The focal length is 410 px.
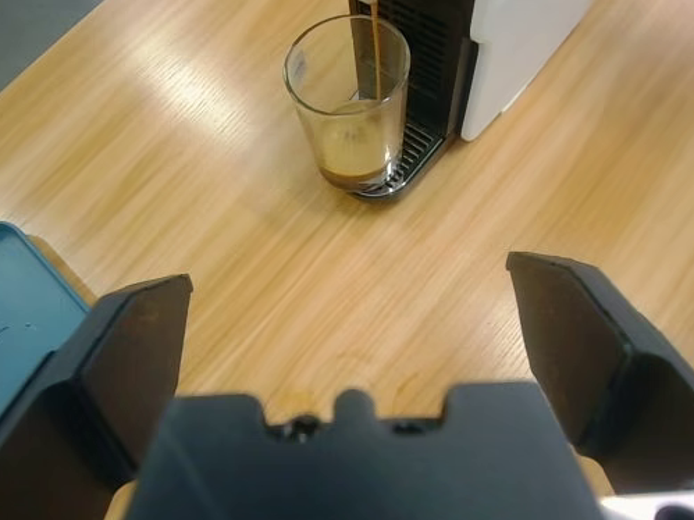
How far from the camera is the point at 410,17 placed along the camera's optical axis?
0.835 ft

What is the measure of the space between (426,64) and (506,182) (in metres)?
0.110

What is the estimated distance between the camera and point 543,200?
1.042 ft

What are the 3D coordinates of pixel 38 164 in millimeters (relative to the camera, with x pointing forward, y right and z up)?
(384, -281, 86)

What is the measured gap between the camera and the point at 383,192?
1.013 feet

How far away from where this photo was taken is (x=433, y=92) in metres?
0.291

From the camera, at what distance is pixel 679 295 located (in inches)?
10.99

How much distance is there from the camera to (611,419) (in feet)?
0.252

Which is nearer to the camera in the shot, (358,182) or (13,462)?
(13,462)

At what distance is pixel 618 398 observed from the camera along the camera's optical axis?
7.4 centimetres

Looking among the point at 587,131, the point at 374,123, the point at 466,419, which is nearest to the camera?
the point at 466,419

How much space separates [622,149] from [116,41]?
47.3cm

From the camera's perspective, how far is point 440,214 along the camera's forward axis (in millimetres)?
323

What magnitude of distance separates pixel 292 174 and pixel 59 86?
0.264 meters

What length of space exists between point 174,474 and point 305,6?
18.20 inches

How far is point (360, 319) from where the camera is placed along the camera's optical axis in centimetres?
29.7

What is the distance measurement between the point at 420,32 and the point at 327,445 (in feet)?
0.866

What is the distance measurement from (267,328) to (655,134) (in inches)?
13.12

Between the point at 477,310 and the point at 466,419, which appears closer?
the point at 466,419

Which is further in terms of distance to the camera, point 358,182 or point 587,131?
point 587,131

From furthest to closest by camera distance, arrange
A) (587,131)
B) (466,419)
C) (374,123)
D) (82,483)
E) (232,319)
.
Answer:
(587,131)
(232,319)
(374,123)
(82,483)
(466,419)

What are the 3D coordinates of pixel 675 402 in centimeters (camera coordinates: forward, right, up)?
(6.6, 5.5, -2.4)

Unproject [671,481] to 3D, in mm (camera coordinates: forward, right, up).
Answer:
(65, 54, -37)
